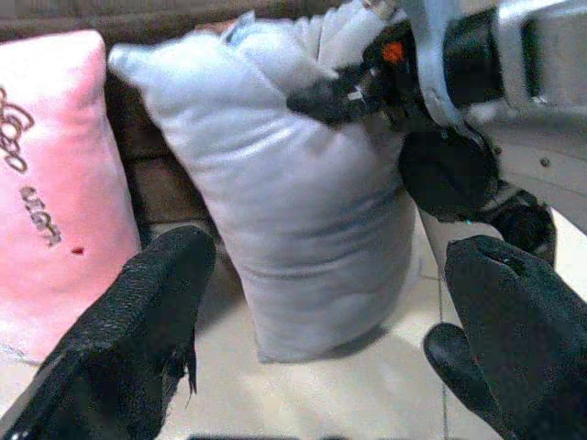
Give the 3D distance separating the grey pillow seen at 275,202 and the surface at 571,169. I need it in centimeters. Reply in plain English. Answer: From the grey pillow seen at 275,202 to the surface at 571,169 it is 20.9 cm.
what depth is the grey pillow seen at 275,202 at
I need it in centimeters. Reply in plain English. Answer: The grey pillow seen at 275,202 has a depth from the camera of 32.4 cm.
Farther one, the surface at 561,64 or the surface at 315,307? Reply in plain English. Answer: Looking at the surface at 561,64 and the surface at 315,307, the one further back is the surface at 315,307.
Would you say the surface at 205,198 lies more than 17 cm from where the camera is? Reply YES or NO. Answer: YES
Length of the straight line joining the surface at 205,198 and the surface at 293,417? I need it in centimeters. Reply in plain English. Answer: Measured in 3D, the distance from the surface at 205,198 to the surface at 293,417 is 30.2 cm.
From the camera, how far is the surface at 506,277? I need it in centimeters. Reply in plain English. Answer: The surface at 506,277 has a depth from the camera of 7.5 cm.
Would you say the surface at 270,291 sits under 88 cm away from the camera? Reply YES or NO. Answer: YES
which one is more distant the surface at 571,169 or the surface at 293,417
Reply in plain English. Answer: Checking the surface at 571,169 against the surface at 293,417, the farther from the camera turns out to be the surface at 293,417.
